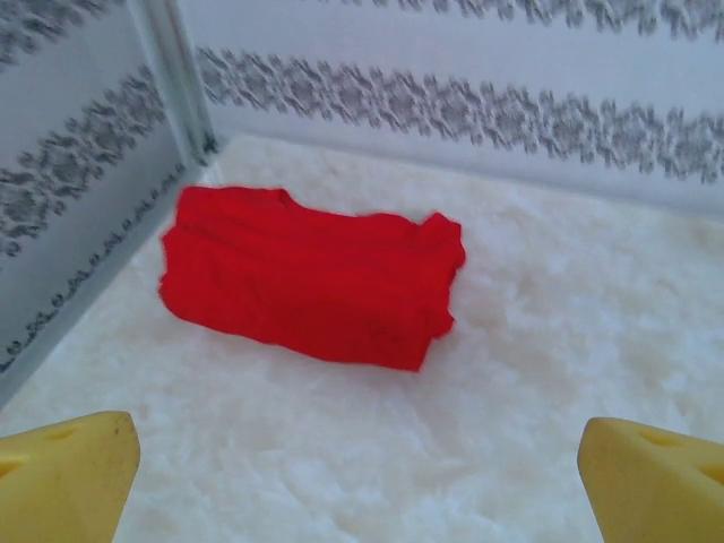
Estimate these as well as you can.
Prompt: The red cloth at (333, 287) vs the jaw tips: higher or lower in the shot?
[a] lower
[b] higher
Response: b

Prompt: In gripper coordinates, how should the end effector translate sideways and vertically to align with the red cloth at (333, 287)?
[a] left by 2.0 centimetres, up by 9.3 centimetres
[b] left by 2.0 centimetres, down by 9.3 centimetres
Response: b

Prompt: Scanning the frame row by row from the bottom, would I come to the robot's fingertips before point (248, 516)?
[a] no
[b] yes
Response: a

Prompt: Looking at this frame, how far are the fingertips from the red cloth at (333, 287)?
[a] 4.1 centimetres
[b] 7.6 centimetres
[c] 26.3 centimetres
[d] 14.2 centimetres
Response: c

